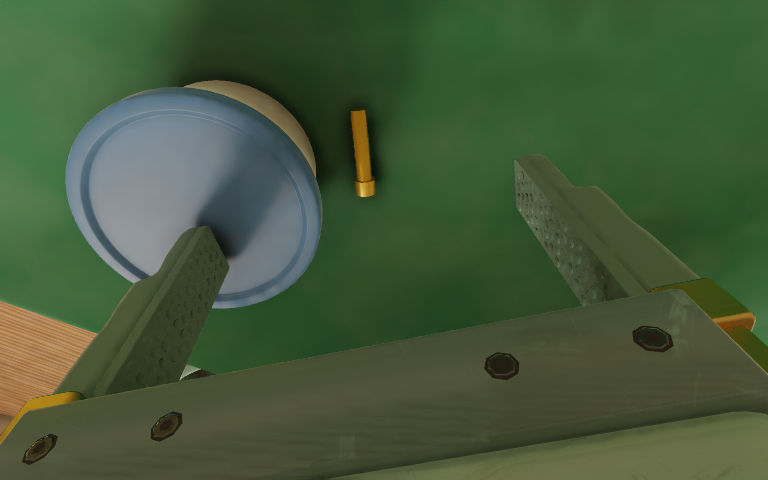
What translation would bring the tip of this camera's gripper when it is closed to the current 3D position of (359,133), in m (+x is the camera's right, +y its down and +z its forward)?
(-0.003, -0.038, 0.028)

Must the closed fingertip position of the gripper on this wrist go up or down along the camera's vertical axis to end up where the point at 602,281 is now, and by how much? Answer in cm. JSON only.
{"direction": "down", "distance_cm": 1.8}

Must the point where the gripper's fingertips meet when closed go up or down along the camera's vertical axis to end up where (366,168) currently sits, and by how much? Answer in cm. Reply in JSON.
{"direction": "up", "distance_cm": 2.4}

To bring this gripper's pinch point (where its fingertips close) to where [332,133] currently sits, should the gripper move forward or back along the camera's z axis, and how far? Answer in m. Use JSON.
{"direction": "forward", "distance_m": 0.035}

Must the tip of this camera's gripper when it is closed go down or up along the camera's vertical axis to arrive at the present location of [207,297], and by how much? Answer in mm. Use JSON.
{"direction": "down", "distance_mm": 28}

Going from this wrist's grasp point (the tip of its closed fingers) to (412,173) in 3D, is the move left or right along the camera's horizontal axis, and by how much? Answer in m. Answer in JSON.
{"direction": "right", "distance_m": 0.021}

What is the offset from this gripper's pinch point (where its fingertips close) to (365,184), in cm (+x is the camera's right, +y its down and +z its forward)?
(-0.1, -1.7, 3.9)

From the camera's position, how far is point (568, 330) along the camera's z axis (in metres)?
0.061

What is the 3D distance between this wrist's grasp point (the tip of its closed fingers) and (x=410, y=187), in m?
0.058

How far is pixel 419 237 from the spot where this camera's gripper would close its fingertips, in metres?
0.073

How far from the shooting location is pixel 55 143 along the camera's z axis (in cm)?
18.4

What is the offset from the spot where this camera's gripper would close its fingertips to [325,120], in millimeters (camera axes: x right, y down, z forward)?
(-18, -44, 32)

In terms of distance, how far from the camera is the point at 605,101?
185 mm

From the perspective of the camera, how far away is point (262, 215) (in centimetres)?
15.3

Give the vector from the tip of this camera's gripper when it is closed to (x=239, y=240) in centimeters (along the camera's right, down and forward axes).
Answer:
(-4.8, 0.9, 0.6)

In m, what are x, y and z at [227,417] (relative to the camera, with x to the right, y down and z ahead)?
(-0.023, 0.026, 0.061)

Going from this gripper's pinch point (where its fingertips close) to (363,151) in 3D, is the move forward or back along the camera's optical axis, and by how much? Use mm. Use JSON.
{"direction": "forward", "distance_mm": 32}

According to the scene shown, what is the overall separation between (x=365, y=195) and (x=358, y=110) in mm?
39
